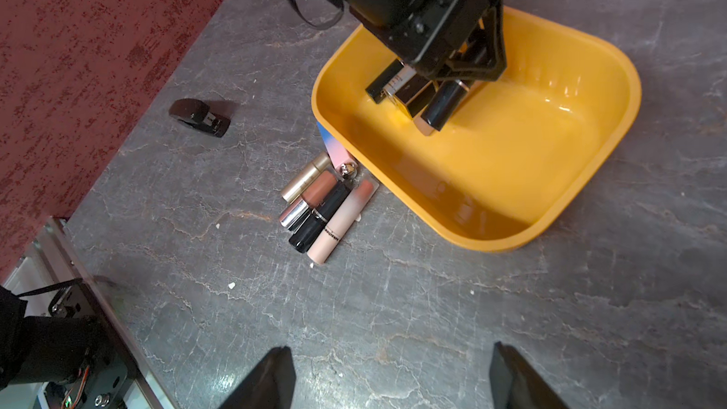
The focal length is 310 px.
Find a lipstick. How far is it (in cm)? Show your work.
Position in the image: (318, 217)
Edge pixels: (295, 248), (345, 184)
Apparent size = √((345 - 295)² + (248 - 184)²) = 81 px
Actual size ≈ 7.6 cm
Depth = focal length × actual size / apparent size = 310 × 7.6 / 81 = 29.1 cm
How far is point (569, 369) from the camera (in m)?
0.205
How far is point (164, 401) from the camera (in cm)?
31.6
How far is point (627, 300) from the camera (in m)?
0.206
